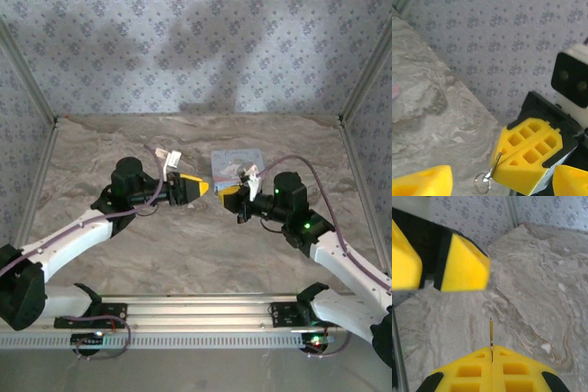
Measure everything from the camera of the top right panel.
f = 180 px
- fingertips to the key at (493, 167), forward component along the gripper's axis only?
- Something like 3.3 centimeters.
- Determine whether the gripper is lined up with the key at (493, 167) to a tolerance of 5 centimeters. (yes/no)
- Yes
